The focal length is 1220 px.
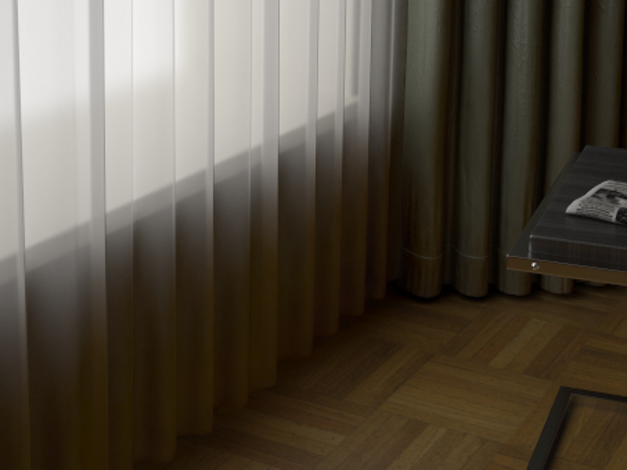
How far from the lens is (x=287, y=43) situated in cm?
229

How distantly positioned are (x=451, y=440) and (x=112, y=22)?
0.99 metres

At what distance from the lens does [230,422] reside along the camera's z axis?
2.37 metres

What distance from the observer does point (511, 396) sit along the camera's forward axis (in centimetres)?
244

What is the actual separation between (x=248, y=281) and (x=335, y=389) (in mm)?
347

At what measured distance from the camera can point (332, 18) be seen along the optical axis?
93.3 inches

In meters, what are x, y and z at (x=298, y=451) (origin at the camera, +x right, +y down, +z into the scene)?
(-0.02, 0.37, 2.27)

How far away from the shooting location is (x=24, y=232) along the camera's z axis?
1725mm

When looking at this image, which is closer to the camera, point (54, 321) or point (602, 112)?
point (54, 321)

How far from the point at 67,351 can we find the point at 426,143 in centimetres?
109

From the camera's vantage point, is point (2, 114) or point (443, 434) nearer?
point (2, 114)

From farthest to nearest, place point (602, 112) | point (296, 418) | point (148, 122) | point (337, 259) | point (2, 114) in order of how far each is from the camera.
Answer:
point (602, 112) > point (337, 259) > point (296, 418) > point (148, 122) > point (2, 114)

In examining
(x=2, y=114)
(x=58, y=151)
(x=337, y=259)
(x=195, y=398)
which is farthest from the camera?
(x=337, y=259)

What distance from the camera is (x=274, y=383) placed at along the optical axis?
7.92ft

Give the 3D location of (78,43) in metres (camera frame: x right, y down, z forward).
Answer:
(-0.33, -0.27, 1.76)

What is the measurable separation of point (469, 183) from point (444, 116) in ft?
0.55

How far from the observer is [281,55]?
230cm

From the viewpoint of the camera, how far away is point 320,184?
2496 mm

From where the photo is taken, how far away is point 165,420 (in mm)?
2146

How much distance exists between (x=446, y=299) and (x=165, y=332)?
0.95 m

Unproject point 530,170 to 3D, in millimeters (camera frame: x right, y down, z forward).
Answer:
(486, -139, 2737)

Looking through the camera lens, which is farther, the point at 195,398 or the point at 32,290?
the point at 195,398

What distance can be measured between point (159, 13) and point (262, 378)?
0.79 metres
